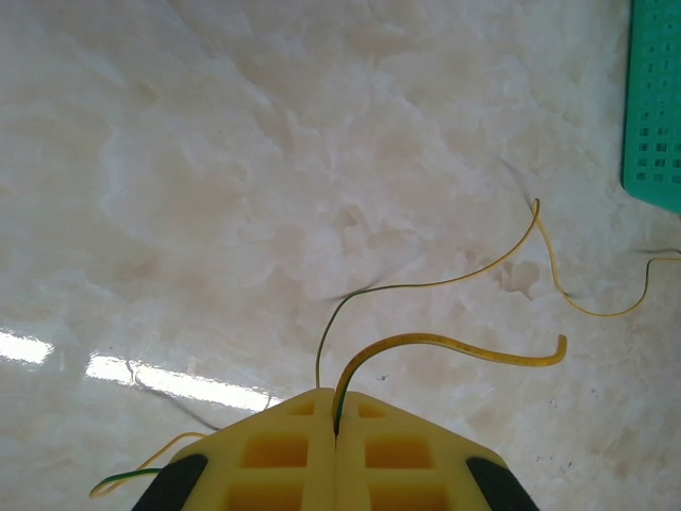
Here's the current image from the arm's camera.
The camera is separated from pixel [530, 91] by 27cm.
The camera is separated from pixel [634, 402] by 40cm.
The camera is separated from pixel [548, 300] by 32cm.
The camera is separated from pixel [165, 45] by 19cm.
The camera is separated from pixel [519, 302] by 31cm.
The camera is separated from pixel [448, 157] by 26cm.
